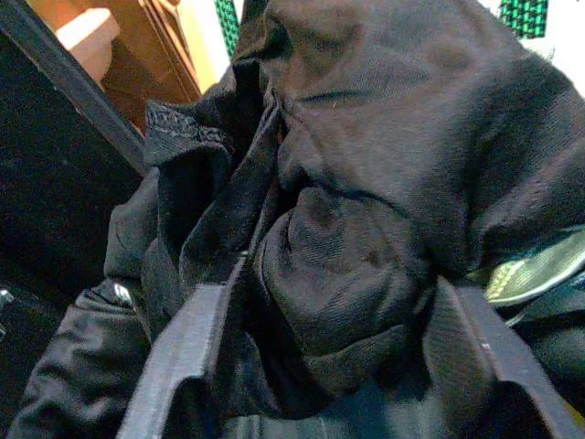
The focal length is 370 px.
sensor-to-spot at (285, 60) distance - 13 cm
distance camera to the spot at (507, 246) - 9 cm
larger camera distance the spot at (165, 249) or the spot at (412, 158) - the spot at (165, 249)
